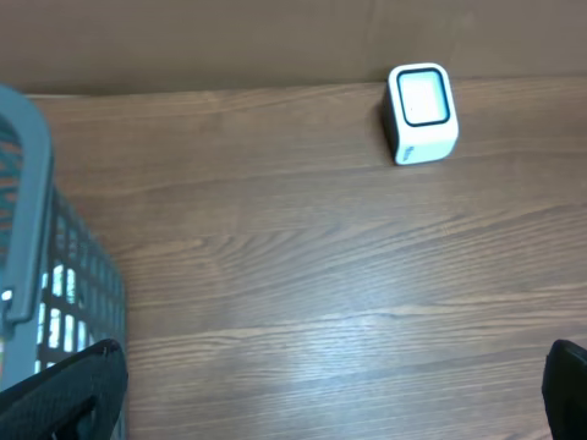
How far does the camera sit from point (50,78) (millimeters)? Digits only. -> 631
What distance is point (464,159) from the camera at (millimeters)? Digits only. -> 600
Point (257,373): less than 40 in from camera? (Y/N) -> Y.
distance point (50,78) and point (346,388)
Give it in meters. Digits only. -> 0.62
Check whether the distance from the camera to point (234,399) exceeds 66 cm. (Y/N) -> N.
